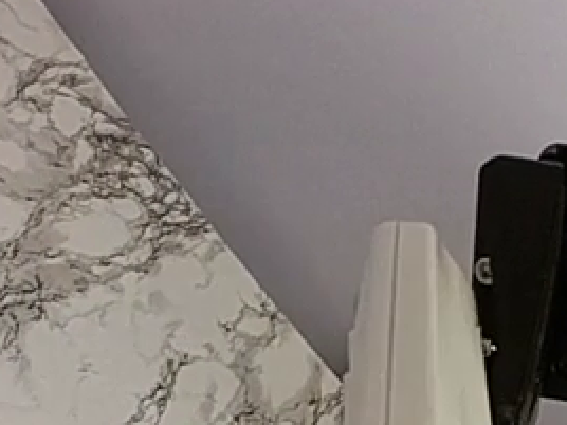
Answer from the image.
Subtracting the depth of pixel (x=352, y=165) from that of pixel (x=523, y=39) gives -92 mm.
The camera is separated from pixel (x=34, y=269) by 506 mm.
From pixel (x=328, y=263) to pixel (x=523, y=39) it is 299 mm.
